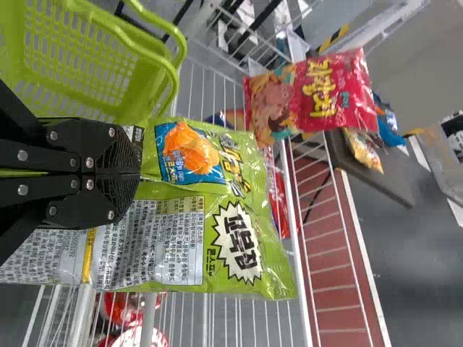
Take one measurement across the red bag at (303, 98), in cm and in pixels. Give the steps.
Physical span ≈ 21.8 cm
Edges: (246, 107), (370, 89)
Span in pixels = √((370 − 246)² + (107 − 89)²) = 125 px
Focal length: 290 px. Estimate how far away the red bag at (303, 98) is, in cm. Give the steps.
Depth = focal length × physical span / span in pixels = 290 × 21.8 / 125 = 50.6 cm
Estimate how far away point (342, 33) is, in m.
2.18
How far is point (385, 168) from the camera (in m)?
1.43
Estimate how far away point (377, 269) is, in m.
2.53
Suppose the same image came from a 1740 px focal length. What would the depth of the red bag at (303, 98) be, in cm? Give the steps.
Depth = focal length × physical span / span in pixels = 1740 × 21.8 / 125 = 303.5 cm
